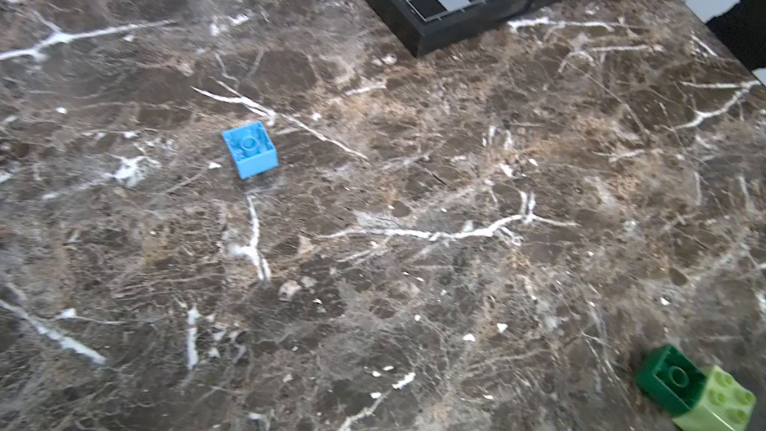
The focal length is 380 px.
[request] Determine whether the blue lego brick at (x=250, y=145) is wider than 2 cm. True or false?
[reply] true
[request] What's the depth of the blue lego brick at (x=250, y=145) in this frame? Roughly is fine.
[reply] approximately 31 cm
